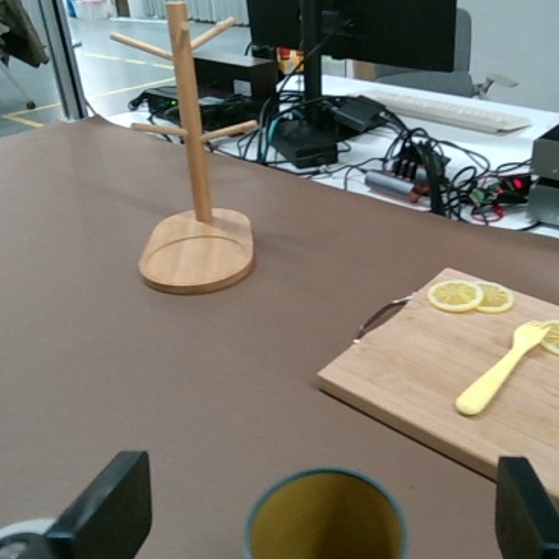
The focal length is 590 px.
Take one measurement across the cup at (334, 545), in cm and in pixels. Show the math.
Real size ≈ 8.2 cm
Edges: (243, 545), (406, 545)
Apparent size = 406 - 243 = 163 px
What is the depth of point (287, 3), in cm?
122.4
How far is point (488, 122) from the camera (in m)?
1.250
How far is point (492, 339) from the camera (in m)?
0.570
